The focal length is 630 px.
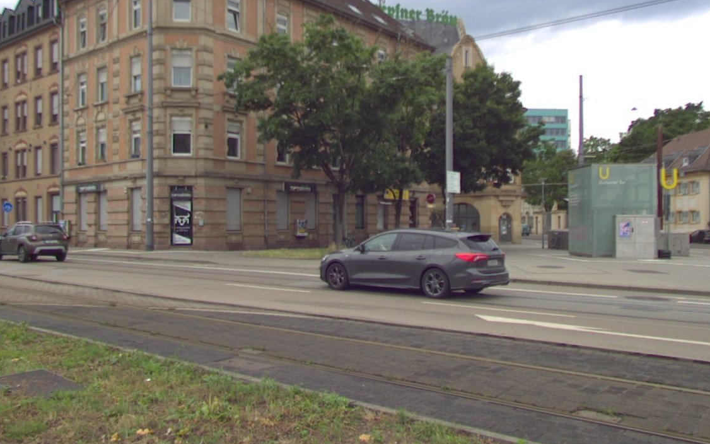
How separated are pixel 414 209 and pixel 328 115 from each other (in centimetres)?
2438

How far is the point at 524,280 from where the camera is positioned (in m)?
12.6

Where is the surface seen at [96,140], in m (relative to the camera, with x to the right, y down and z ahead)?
(-15.56, -4.73, 36.99)

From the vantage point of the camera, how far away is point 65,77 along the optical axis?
39149 mm

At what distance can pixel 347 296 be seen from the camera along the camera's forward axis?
13.7 meters

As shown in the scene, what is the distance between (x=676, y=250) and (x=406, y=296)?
24681mm

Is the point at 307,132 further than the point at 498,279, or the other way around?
the point at 307,132

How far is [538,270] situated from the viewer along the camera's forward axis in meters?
12.9

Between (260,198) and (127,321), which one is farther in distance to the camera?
(260,198)

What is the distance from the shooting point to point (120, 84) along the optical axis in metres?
35.0

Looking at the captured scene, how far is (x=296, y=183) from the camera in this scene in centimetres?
3875

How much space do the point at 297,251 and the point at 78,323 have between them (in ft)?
74.9

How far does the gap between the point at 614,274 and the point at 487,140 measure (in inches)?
806

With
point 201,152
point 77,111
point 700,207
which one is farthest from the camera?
point 700,207

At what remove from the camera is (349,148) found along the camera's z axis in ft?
98.3

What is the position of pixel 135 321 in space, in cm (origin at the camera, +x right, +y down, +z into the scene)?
(-349, 154, 989)

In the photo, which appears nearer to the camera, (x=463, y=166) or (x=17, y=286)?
(x=17, y=286)

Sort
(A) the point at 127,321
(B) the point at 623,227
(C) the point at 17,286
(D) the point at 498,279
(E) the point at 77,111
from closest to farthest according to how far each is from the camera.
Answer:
1. (A) the point at 127,321
2. (D) the point at 498,279
3. (C) the point at 17,286
4. (B) the point at 623,227
5. (E) the point at 77,111

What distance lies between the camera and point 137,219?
34.4m

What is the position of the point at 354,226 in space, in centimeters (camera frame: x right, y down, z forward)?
(-8, 33, 4384)

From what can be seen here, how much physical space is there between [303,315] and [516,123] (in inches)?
1187

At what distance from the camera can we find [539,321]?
32.4ft

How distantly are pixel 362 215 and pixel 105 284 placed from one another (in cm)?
2966
